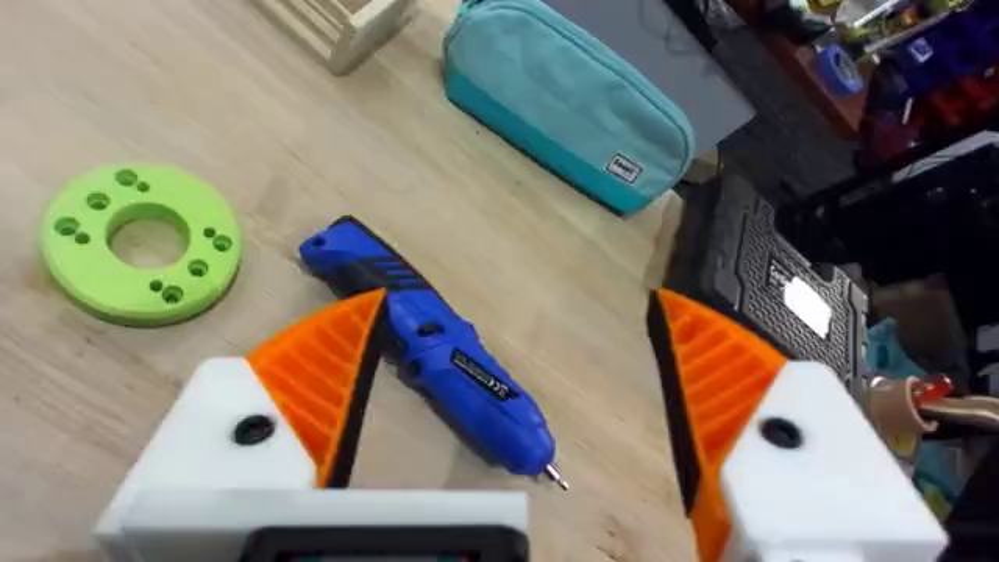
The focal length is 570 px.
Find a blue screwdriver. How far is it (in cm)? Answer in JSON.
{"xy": [430, 352], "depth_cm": 34.1}
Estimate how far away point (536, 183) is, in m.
0.494
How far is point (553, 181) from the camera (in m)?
0.507
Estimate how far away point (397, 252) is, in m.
0.364
